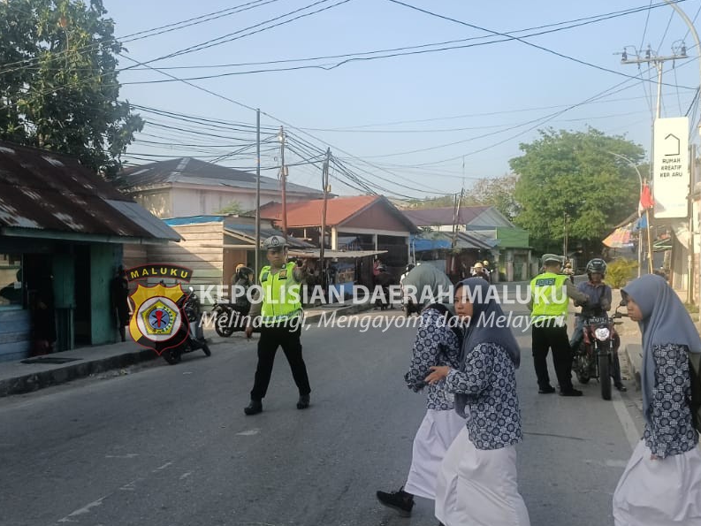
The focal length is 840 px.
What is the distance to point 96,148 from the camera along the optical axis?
25516 millimetres

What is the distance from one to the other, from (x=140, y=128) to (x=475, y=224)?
3519cm

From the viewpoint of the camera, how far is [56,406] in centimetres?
1049

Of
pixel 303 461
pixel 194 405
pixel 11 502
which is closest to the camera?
pixel 11 502

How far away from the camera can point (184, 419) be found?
913 centimetres

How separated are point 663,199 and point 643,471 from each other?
23.1m

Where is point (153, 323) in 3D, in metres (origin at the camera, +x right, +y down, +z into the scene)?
(-3.79, 1.18, 15.98)

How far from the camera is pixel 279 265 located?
9516mm

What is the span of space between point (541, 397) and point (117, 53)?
741 inches

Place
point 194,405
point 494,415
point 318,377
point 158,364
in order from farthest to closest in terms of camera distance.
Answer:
point 158,364 > point 318,377 > point 194,405 > point 494,415

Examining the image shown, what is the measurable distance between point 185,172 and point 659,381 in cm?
3848

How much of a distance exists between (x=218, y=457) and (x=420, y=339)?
2915 mm

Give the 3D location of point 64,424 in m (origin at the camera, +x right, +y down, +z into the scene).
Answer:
(-3.15, 1.78, 9.08)

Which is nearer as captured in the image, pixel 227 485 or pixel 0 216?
pixel 227 485

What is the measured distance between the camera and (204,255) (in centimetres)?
2953

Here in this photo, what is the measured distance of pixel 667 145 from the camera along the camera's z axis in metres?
25.6

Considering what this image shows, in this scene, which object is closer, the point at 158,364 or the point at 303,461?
the point at 303,461

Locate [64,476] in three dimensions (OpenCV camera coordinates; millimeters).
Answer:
(-2309, 1724, 6654)

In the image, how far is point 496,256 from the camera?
186 feet

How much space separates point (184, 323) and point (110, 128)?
479 inches

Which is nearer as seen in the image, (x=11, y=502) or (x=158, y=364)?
(x=11, y=502)

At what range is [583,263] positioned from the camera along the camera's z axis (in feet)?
203

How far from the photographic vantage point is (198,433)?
829 cm
